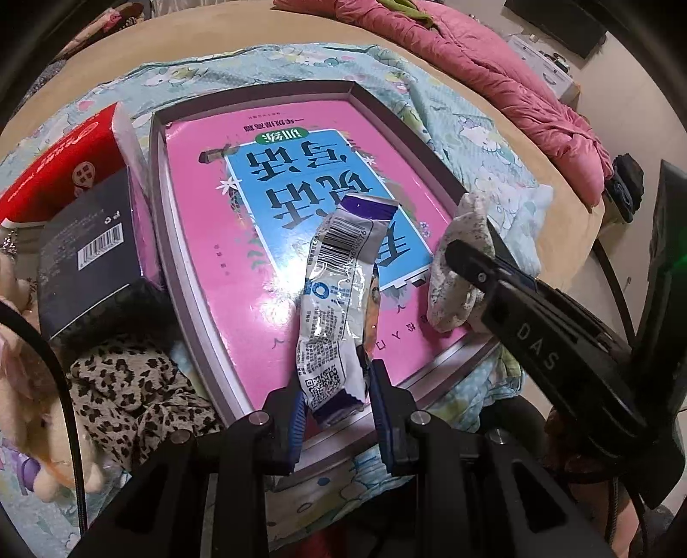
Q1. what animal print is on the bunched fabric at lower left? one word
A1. Leopard

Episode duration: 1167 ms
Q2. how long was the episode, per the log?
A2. The episode lasted 1167 ms.

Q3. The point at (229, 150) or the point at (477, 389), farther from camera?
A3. the point at (229, 150)

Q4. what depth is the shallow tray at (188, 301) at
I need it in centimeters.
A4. 13.1 cm

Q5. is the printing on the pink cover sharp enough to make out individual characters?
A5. Yes, the large characters on the pink cover are clear enough to make out.

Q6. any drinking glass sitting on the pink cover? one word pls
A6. No

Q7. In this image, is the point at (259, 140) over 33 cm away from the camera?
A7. no

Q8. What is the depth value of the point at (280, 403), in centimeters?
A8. 8.8 cm

